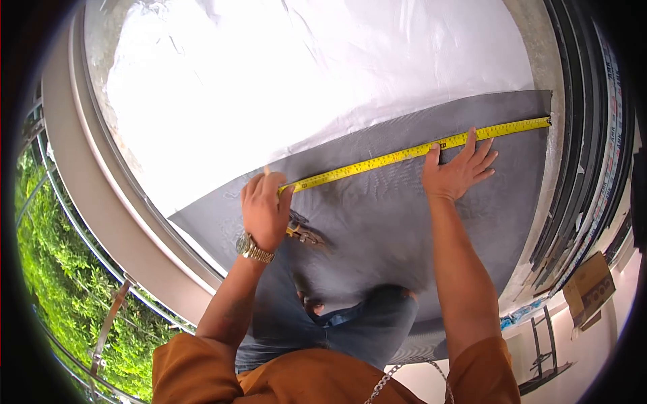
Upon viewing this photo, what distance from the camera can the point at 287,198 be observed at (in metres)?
0.367

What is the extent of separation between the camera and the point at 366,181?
1.414ft

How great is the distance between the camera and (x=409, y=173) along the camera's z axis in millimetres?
405

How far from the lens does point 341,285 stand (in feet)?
2.541

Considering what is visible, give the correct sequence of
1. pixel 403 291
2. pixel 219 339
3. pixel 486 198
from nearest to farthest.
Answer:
pixel 219 339 < pixel 486 198 < pixel 403 291

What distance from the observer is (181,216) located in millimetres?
627

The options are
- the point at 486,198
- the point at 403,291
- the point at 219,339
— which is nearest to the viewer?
the point at 219,339

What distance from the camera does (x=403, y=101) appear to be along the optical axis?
0.301 m

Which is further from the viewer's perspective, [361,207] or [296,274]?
[296,274]

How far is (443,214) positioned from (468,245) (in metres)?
0.082

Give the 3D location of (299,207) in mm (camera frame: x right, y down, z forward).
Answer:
(-80, 18, 507)

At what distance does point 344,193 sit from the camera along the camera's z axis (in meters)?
0.462

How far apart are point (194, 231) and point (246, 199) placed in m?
0.529

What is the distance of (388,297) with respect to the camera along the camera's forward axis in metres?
0.642

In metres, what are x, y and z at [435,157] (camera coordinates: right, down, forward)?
(0.191, -0.080, 0.342)

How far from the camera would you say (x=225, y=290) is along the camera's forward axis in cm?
30.0

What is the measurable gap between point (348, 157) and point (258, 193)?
0.186m

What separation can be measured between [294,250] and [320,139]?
40.3cm

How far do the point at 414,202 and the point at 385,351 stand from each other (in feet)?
1.416

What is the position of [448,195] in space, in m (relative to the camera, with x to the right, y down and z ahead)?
(0.235, -0.010, 0.371)

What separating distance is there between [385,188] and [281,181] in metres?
0.217

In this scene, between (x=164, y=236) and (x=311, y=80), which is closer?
(x=311, y=80)

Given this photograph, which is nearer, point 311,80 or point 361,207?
point 311,80
